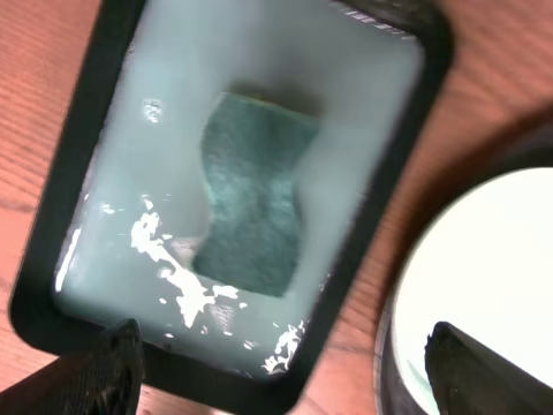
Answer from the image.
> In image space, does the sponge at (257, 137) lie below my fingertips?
No.
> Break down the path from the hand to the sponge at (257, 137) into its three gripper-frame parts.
Left 0.016 metres / up 0.013 metres / forward 0.142 metres.
